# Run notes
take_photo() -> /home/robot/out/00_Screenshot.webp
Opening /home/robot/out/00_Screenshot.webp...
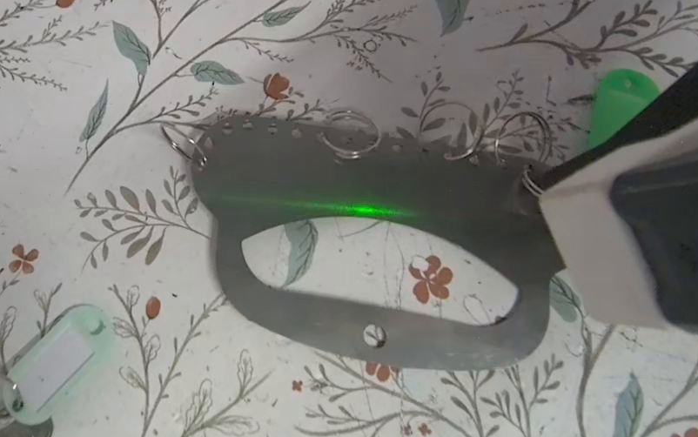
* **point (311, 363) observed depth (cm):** 23.4
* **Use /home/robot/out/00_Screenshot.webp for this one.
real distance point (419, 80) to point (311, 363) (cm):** 12.2
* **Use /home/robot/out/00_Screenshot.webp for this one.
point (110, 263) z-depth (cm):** 22.0
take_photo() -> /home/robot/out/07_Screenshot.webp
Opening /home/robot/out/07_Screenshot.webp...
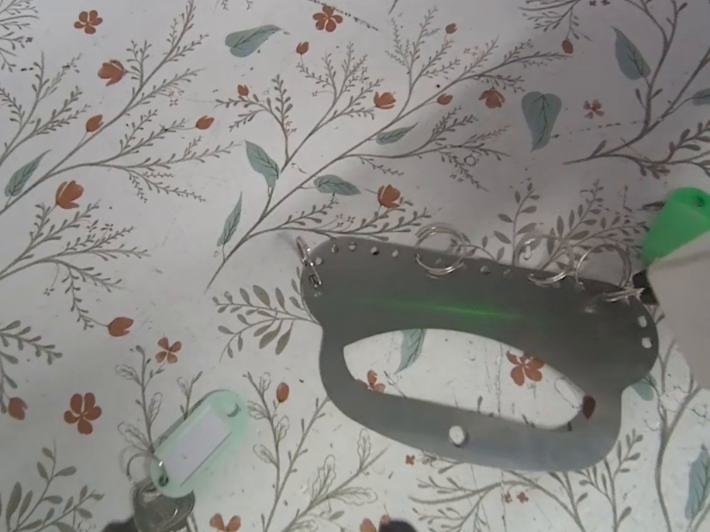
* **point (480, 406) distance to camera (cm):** 23.9
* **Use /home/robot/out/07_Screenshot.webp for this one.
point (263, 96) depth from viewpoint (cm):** 27.9
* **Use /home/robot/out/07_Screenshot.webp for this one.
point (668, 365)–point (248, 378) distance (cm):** 18.2
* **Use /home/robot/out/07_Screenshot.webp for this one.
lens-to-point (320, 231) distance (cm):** 25.7
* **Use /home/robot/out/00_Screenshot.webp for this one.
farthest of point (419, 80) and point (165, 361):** point (419, 80)
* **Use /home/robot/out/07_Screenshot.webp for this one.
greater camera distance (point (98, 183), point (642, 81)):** point (642, 81)
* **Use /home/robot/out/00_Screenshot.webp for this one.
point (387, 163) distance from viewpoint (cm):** 26.3
